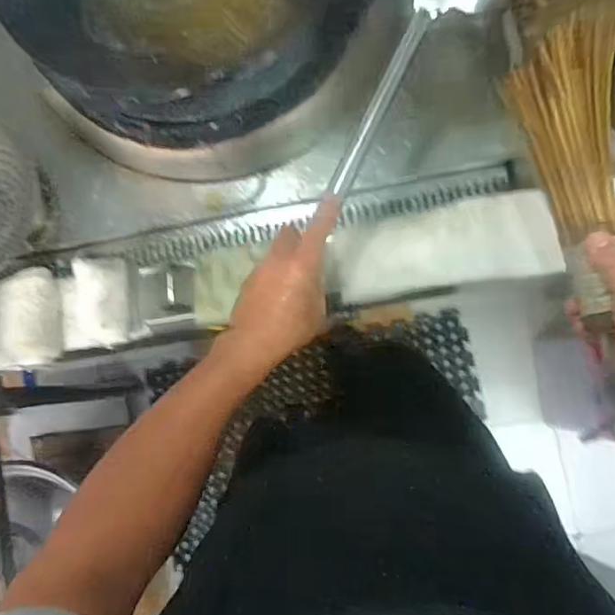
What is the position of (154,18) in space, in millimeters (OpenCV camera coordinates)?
(-192, -355, 642)

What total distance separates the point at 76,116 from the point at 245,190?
0.251m

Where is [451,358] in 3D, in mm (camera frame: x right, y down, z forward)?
(359, 134, 1375)

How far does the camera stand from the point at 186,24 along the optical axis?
64.7 cm

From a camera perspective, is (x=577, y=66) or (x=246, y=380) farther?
(x=577, y=66)

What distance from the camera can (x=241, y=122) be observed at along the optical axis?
0.672 m

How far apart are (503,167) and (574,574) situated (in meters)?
0.603

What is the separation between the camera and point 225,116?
25.90 inches

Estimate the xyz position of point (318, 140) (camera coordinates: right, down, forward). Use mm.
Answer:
(11, -234, 751)

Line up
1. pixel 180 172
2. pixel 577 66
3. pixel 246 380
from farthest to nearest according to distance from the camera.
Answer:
pixel 180 172 > pixel 577 66 > pixel 246 380

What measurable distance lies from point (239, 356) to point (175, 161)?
1.253ft

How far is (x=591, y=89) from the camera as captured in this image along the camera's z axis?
485 mm

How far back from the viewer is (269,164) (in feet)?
2.441

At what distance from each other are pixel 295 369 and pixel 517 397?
77.9 cm

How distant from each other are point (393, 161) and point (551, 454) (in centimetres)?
97.9

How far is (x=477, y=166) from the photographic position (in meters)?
0.762

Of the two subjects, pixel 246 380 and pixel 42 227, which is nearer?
pixel 246 380

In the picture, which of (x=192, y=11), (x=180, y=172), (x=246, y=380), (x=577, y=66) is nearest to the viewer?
(x=246, y=380)

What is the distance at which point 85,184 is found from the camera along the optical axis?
0.753 metres

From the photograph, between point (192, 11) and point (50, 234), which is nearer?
point (192, 11)

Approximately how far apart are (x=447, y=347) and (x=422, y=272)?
75.8 centimetres

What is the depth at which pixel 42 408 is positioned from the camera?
130.3 cm

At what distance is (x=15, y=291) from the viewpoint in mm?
633
